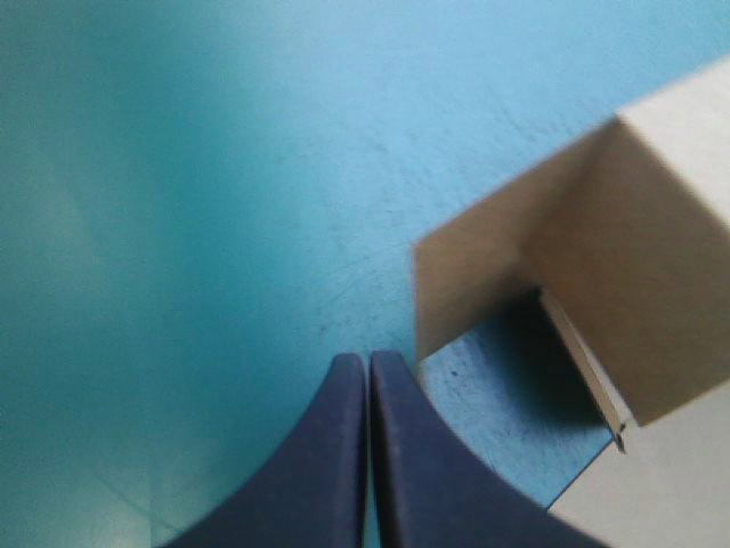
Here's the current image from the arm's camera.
In camera coordinates, the spot at pixel [254, 520] has a depth of 6.4 cm.
Measured point to point, the spot at pixel [384, 193] and the spot at pixel [254, 277] are 11.0 cm apart.
The spot at pixel [254, 277] sits 38.8 cm from the camera.
As far as I can tell, the spot at pixel [456, 185] is 40.9 cm from the camera.
The camera sees the spot at pixel [384, 193] at a depth of 40.7 cm.
Of the spot at pixel [163, 42] and the spot at pixel [191, 512], the more distant from the viewpoint is the spot at pixel [163, 42].
